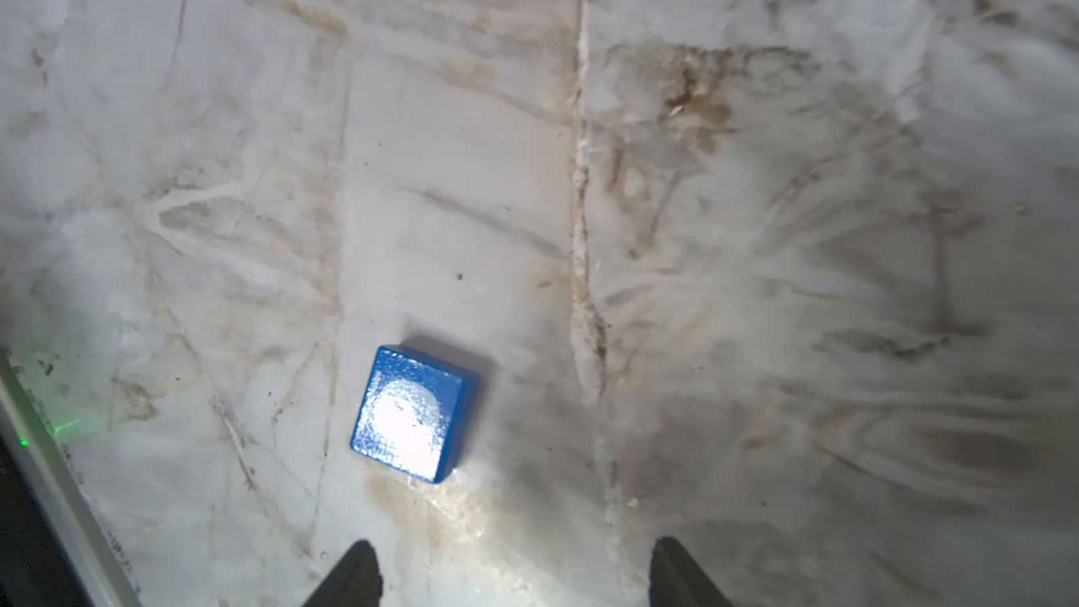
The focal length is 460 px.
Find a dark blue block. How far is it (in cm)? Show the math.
Location: (417, 399)
Endpoints: (363, 398), (464, 428)
Size in the image = sqrt((464 - 363)^2 + (428 - 398)^2) = 105 px
Real size: about 3.1 cm
Distance = focal length * real size / size in the image = 460 * 3.1 / 105 = 13.6 cm
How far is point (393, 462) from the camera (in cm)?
13.4
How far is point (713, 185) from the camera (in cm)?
13.7
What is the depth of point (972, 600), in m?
0.12
